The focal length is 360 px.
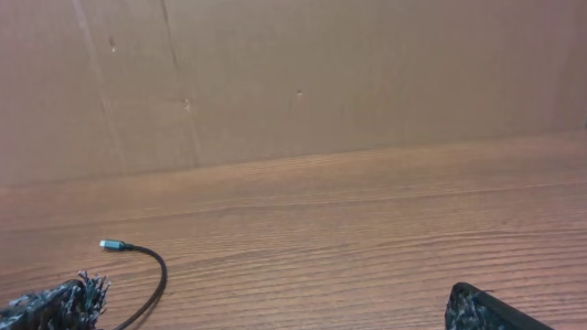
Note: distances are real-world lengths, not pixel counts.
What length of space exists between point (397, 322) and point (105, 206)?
456mm

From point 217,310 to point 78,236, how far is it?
268mm

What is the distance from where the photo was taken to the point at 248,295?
346 millimetres

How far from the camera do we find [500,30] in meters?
0.552

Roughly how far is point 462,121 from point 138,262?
539mm

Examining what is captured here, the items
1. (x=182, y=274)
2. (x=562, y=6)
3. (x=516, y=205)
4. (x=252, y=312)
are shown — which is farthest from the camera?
(x=562, y=6)

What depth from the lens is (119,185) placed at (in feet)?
2.000

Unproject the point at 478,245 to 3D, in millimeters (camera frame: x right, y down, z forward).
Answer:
(191, 84, 379)

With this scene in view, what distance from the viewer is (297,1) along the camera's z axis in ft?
1.757

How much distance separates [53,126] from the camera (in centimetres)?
61.7

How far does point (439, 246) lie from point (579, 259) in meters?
0.120

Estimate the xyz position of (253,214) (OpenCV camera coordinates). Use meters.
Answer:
(-0.055, 0.067, 0.478)

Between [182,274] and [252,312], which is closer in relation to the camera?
[252,312]

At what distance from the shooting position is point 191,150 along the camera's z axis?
63.6cm

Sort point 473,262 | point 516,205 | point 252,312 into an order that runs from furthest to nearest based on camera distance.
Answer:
point 516,205 → point 473,262 → point 252,312

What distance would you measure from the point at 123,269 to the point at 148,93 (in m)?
0.314

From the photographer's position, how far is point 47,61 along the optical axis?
1.869 feet

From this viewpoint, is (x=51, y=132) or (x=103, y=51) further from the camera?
(x=51, y=132)

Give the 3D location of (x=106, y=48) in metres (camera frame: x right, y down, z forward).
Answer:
(-0.303, -0.189, 0.562)

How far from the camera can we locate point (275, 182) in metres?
0.555

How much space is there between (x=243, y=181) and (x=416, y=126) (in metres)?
0.305

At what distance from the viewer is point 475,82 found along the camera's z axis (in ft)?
1.917
